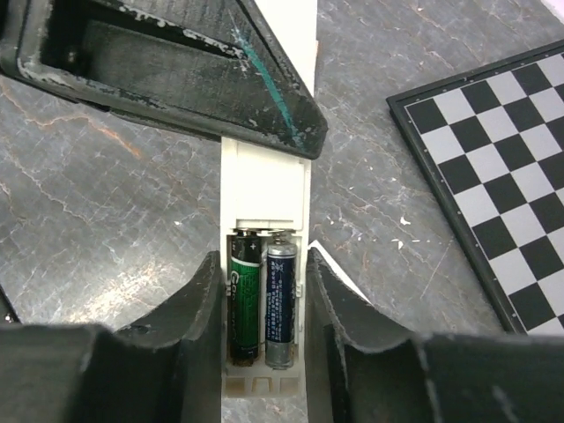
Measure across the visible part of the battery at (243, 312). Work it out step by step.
Real size: about 4.4 cm
Edges: (242, 366), (245, 230)
Apparent size = sqrt((245 - 242)^2 + (366 - 230)^2) = 136 px
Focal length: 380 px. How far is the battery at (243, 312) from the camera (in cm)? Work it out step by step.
Distance from the camera = focal length * real size / apparent size = 380 * 4.4 / 136 = 12.3 cm
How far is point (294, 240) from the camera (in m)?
0.125
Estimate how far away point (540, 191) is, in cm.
38.9
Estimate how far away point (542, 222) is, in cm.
38.0
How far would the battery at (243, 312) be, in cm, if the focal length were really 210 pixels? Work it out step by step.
Distance from the camera = focal length * real size / apparent size = 210 * 4.4 / 136 = 6.8 cm
